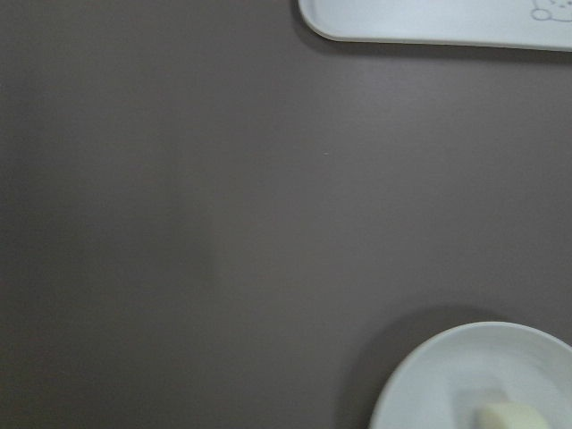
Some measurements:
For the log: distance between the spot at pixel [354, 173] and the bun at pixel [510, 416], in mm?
213 mm.
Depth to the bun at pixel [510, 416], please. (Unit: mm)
299 mm.
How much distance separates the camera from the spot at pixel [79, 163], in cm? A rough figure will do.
32 cm.
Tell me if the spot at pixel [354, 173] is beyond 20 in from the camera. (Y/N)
N.
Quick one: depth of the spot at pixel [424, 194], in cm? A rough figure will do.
34 cm.
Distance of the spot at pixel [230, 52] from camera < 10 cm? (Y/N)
N.
